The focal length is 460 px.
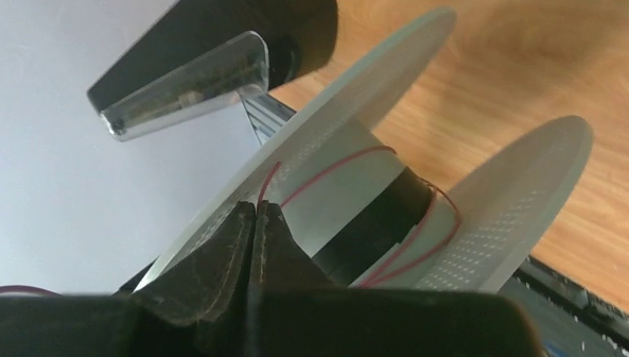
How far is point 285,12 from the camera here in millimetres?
349

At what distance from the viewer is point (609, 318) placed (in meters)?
0.34

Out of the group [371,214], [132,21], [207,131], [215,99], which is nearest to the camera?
[371,214]

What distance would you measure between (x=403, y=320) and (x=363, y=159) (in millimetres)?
163

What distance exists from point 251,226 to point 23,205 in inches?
24.78

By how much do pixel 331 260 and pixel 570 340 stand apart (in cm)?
28.3

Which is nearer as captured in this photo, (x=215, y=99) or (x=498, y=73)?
(x=498, y=73)

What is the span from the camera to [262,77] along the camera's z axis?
0.39m

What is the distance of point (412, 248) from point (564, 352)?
28.0cm

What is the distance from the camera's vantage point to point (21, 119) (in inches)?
21.69

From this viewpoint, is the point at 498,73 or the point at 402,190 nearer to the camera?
the point at 402,190

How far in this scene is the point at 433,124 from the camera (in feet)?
1.15

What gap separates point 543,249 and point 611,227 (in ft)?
0.22

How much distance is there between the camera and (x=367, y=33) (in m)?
0.35

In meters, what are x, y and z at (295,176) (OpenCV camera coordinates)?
(-0.008, -0.001, 0.185)

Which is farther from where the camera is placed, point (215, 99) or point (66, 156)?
point (66, 156)

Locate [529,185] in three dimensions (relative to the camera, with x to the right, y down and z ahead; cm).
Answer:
(7.7, 0.2, 17.1)

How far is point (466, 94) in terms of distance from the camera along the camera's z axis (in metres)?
0.30

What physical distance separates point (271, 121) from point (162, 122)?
32.2 centimetres

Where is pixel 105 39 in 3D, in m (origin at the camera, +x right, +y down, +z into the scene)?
(-0.275, -0.182, 0.565)

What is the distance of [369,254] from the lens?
0.19m

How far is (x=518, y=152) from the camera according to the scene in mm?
199

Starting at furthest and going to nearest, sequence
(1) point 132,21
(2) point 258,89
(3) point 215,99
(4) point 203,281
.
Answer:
(1) point 132,21 → (2) point 258,89 → (3) point 215,99 → (4) point 203,281
